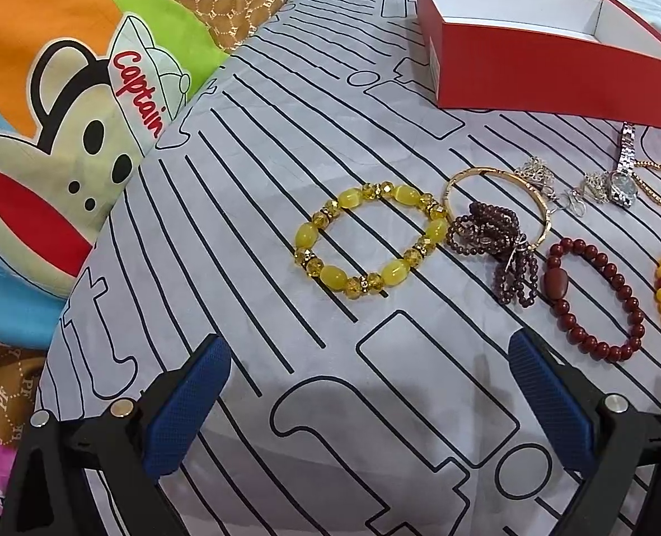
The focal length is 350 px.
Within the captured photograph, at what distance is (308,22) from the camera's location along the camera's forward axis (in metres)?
0.317

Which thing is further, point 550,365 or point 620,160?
point 620,160

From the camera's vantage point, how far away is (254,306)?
0.552ft

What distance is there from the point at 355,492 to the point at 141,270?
167mm

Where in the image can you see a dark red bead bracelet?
[596, 297]

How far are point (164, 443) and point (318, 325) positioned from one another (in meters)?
0.096

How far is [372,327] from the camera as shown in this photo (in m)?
0.153

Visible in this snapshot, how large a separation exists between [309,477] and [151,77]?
0.307 metres

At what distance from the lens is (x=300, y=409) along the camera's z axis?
0.462 feet

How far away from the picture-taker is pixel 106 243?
204 millimetres

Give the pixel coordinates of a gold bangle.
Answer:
(497, 199)

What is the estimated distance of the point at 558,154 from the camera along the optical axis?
17.8cm

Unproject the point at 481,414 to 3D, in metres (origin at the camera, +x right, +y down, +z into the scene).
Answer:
(0.061, 0.063, 0.125)

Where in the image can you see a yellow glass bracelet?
[369, 241]

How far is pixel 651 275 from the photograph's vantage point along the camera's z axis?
131mm

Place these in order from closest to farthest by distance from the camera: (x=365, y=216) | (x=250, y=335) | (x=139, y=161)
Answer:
(x=250, y=335)
(x=365, y=216)
(x=139, y=161)

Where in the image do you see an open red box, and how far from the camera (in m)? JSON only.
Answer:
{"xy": [557, 77], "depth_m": 0.168}

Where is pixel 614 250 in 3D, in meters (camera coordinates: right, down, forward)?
(0.157, -0.005, 0.144)

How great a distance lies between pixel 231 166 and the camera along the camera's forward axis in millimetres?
215

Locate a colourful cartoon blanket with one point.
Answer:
(31,93)

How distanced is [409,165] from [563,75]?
13.2 cm
